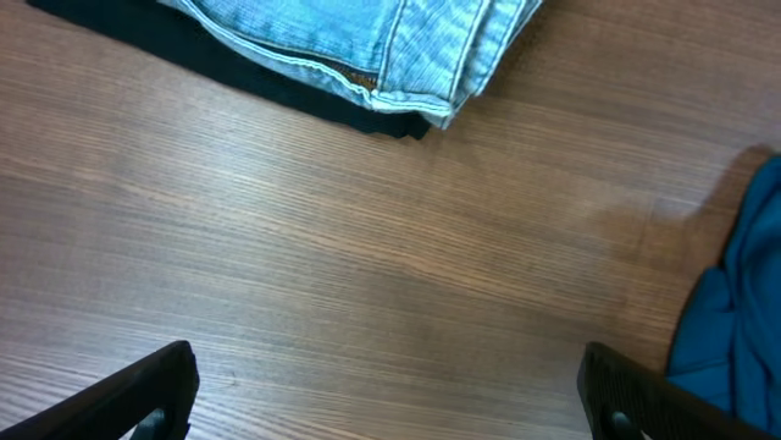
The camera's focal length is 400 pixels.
The black cloth seen at (x=139, y=22) lies at roughly 245 millimeters from the camera.
Lining up the fingers on the black cloth seen at (x=139, y=22) means moving them 157 millimeters left and 76 millimeters up.
To be in line with the blue knit fabric seen at (x=725, y=356), the fingertips should slide 243 millimeters right.
